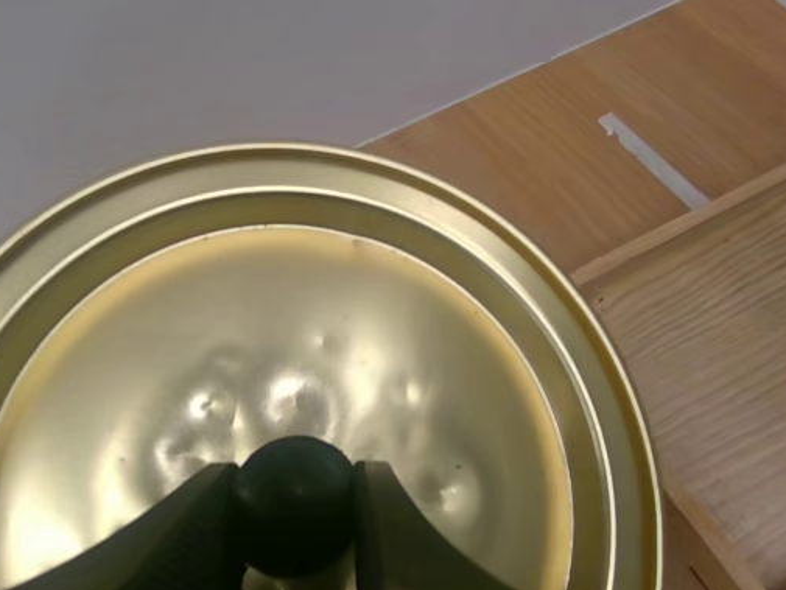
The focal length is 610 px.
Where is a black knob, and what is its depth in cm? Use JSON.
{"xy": [294, 483], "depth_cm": 11.5}
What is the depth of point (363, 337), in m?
0.155
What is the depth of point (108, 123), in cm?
28.6
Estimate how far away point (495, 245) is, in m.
0.157
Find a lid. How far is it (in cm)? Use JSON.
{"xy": [221, 301], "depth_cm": 15.6}
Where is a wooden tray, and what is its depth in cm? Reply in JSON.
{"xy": [722, 305], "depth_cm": 28.7}
